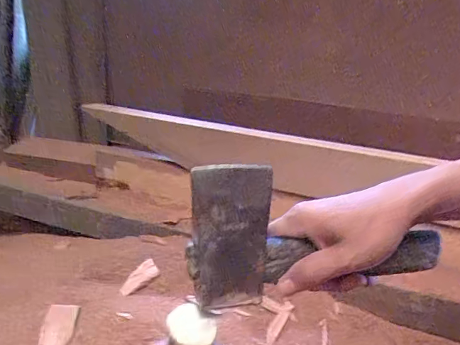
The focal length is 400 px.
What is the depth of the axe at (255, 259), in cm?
33.9
